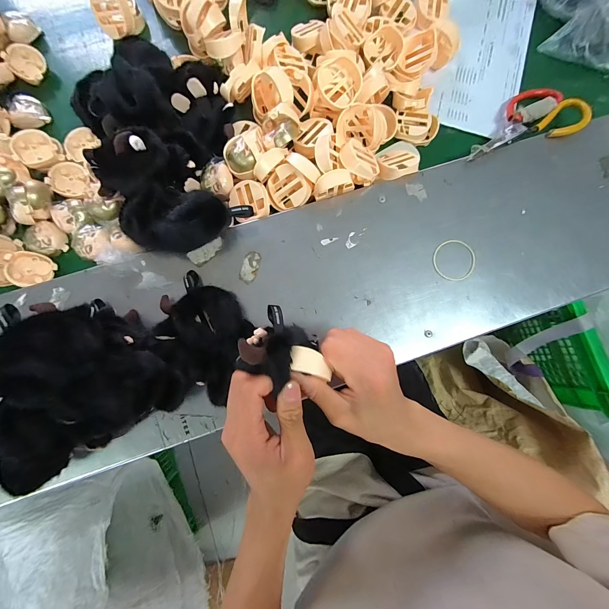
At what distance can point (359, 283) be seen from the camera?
1.215ft

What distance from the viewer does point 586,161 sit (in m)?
0.401

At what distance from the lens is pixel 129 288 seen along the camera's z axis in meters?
0.357

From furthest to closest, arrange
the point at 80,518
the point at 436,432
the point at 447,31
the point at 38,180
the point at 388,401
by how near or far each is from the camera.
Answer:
the point at 80,518 → the point at 447,31 → the point at 38,180 → the point at 436,432 → the point at 388,401

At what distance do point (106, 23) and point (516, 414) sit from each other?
1.002 metres

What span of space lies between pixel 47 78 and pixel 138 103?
0.719ft

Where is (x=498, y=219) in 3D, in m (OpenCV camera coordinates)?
(0.264, -0.115, 0.386)

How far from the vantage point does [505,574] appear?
27.9 centimetres

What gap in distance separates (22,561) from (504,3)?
118.4cm

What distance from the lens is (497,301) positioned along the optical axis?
1.217ft

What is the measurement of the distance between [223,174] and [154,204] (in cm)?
9.8

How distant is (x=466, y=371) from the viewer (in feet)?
2.282

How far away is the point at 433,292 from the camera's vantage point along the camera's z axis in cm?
37.1

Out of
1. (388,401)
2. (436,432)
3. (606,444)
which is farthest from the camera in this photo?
(606,444)

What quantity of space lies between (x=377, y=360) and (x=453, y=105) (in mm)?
448

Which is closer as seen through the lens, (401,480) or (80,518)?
(401,480)

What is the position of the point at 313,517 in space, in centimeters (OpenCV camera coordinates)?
(1.3, 31.7, 42.3)

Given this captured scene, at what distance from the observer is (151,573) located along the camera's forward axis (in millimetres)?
523

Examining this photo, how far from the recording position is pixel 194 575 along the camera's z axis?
1.768 feet

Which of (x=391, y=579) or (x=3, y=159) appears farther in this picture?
(x=3, y=159)

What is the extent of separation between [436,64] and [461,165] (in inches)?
7.16

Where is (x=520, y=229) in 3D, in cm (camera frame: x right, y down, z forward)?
(29.5, -10.2, 38.8)
